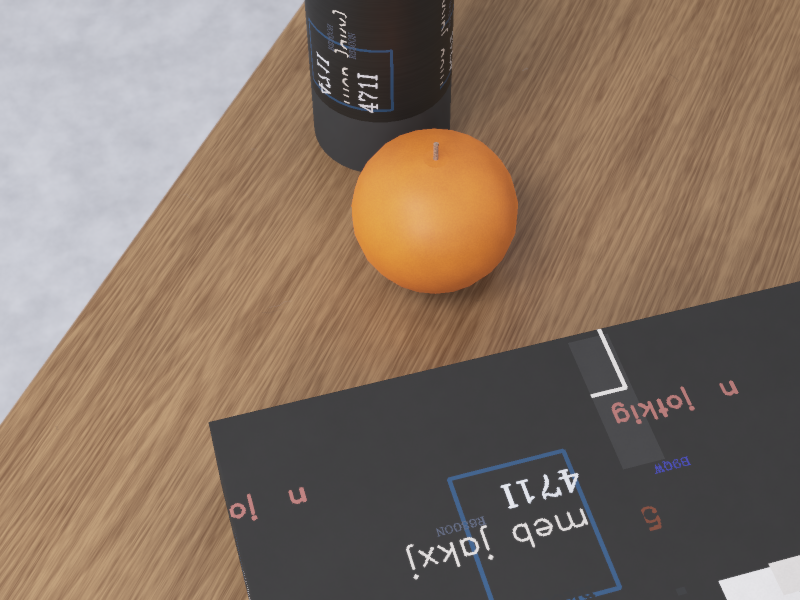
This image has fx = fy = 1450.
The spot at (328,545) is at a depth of 59 centimeters.
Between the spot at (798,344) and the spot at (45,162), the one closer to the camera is the spot at (798,344).
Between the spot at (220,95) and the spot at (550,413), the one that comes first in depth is the spot at (550,413).
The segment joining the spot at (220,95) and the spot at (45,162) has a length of 27 centimeters.
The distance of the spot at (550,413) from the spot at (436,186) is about 13 centimeters.
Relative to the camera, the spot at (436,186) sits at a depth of 68 centimeters.
